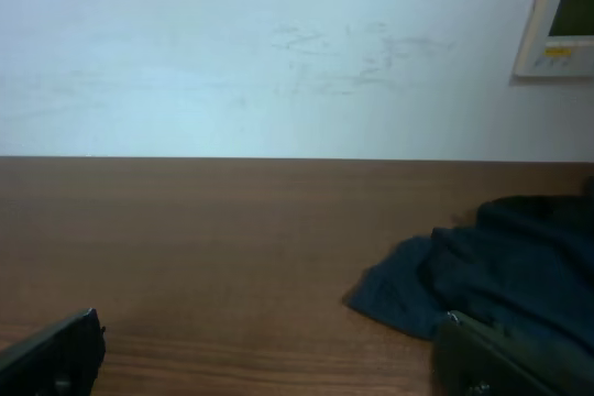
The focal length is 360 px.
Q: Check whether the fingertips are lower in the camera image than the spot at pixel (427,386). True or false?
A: false
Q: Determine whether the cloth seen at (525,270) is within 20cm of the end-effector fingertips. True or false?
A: false
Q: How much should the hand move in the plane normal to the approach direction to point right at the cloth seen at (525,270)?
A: 23.0cm right, then 12.1cm down
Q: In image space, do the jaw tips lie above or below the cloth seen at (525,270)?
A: below
